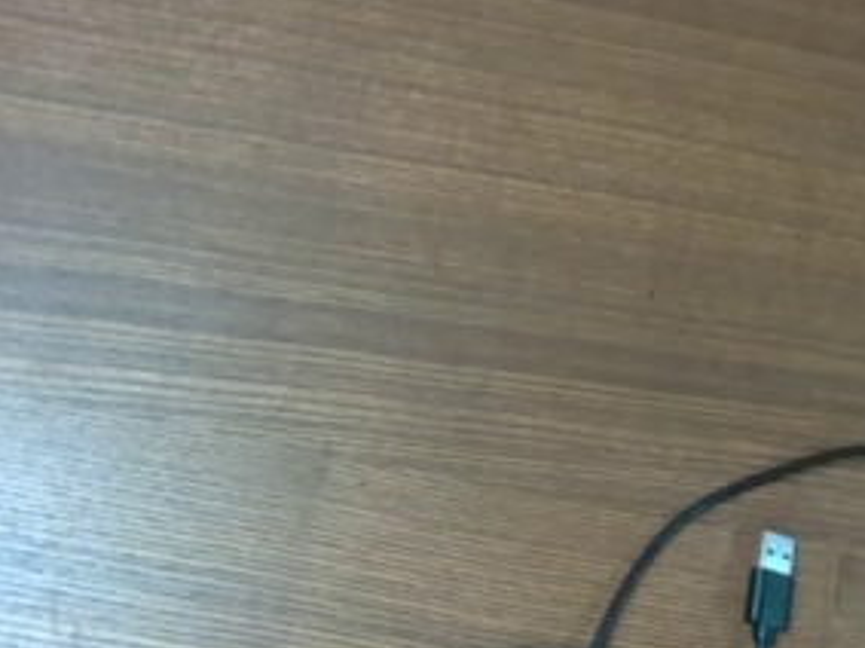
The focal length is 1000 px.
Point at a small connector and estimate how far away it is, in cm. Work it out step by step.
Pixel: (774, 576)
Edges: (764, 640), (782, 534)
Apparent size = sqrt((782 - 764)^2 + (640 - 534)^2) = 108 px
True size ≈ 3.4 cm
Distance from the camera = focal length * true size / apparent size = 1000 * 3.4 / 108 = 31.5 cm
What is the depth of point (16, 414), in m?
0.29
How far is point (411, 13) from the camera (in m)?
0.34
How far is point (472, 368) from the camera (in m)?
0.32
